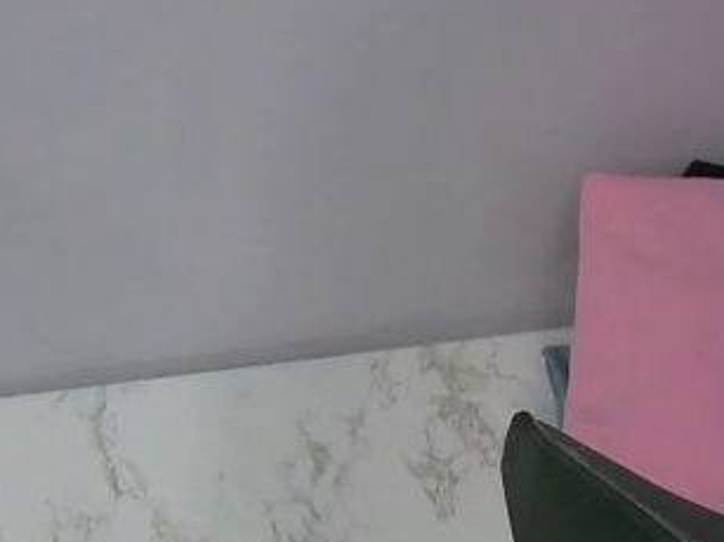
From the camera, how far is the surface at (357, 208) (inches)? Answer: Roughly 23.1 in.
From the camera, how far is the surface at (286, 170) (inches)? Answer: Roughly 22.1 in.
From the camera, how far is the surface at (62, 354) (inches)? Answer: Roughly 27.0 in.
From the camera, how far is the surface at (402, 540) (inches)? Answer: Roughly 22.7 in.
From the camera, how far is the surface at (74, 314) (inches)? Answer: Roughly 25.7 in.
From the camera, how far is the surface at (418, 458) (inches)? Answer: Roughly 24.2 in.
